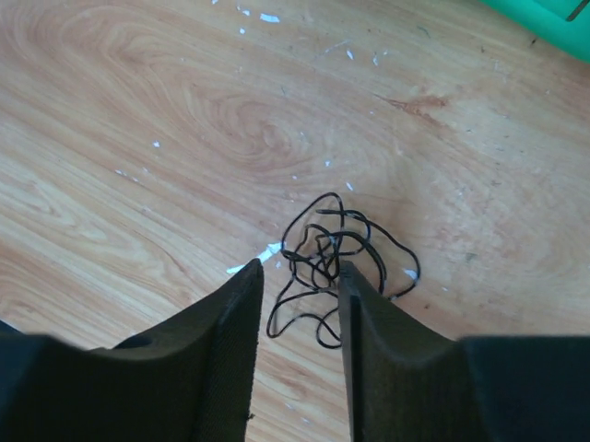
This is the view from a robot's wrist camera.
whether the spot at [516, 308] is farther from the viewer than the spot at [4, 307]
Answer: no
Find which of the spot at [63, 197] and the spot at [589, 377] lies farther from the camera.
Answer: the spot at [63, 197]
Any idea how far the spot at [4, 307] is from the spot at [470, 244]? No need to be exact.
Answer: around 26 centimetres
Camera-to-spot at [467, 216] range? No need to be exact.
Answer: around 16 centimetres
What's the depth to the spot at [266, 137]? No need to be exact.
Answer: around 18 centimetres
